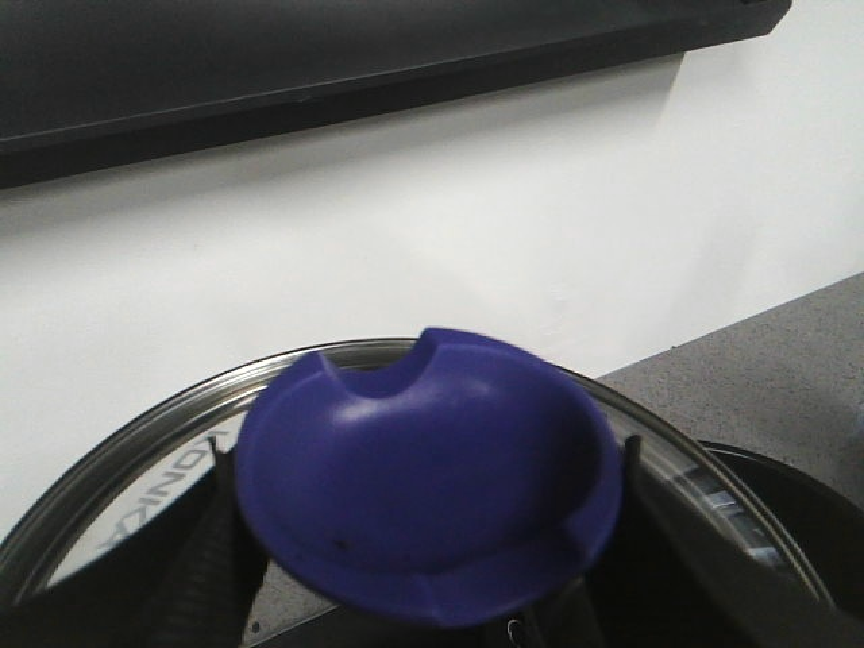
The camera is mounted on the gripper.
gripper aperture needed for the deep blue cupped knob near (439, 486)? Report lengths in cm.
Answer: 5.4 centimetres
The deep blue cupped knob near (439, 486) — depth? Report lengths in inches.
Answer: 4.0 inches
